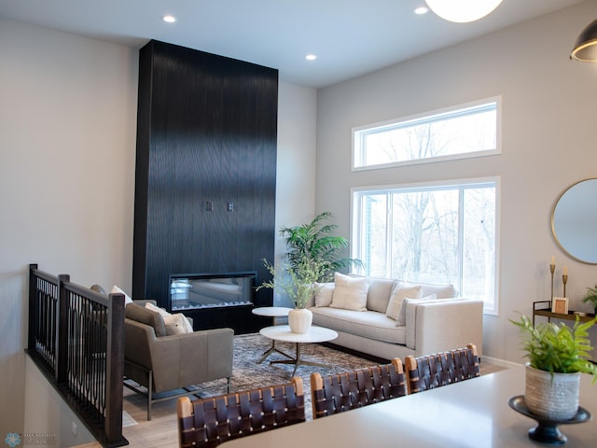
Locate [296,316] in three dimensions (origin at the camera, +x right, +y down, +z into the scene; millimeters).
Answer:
(-23, 902, 4703)

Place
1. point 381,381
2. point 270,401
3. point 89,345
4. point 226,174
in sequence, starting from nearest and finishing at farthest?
point 270,401
point 381,381
point 89,345
point 226,174

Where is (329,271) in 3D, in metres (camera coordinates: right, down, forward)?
(0.48, 0.72, 7.37)

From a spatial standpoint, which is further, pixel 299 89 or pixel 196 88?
pixel 299 89

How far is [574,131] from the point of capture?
4.82m

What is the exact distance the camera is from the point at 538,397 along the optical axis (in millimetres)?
1353

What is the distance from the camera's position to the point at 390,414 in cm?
149

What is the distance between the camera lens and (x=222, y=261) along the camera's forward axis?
6.52 m

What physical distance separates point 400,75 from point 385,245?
7.85 ft

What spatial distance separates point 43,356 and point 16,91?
299 cm

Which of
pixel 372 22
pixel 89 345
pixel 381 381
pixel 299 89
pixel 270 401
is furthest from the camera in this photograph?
pixel 299 89

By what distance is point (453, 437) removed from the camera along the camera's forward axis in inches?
52.1

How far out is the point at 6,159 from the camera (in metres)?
5.45

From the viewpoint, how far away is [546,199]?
5.03 metres

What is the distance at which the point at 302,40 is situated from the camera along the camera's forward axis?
5980 mm

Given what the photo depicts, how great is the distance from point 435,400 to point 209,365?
258cm

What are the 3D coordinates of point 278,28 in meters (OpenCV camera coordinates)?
(-0.23, -2.27, 5.62)

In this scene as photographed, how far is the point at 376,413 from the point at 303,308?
344cm

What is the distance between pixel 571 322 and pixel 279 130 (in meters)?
4.80

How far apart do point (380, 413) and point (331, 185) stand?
20.8 feet

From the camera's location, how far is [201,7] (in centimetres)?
512

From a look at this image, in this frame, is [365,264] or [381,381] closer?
[381,381]

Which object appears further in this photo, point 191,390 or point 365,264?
point 365,264
